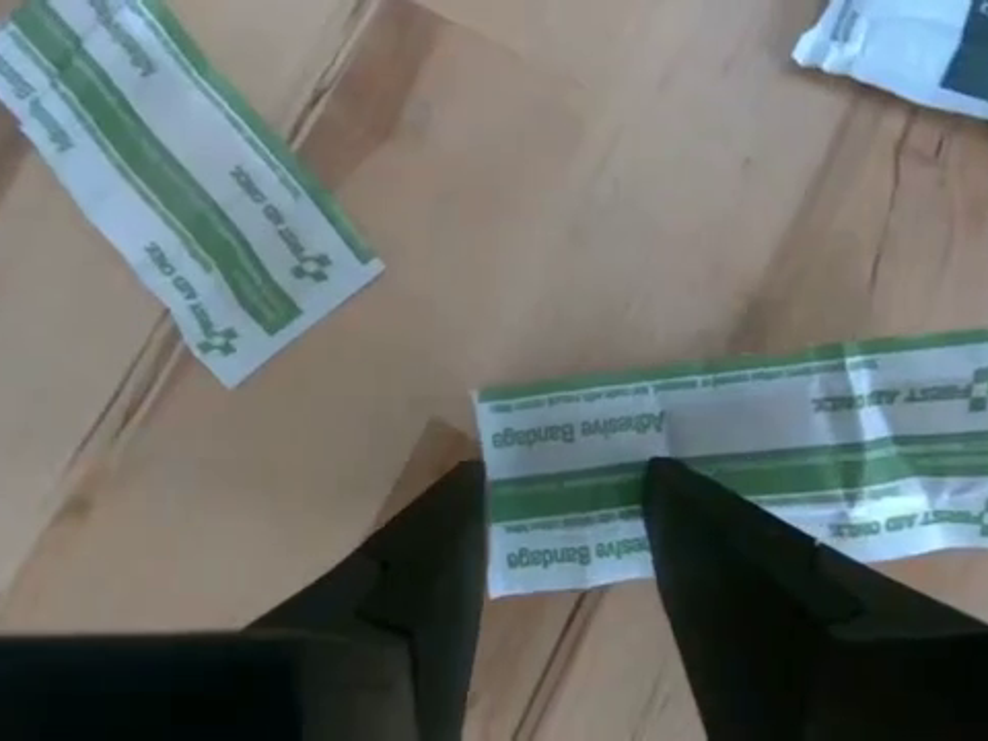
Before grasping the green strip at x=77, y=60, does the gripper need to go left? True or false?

True

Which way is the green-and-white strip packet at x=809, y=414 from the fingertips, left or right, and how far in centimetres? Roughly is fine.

3 right

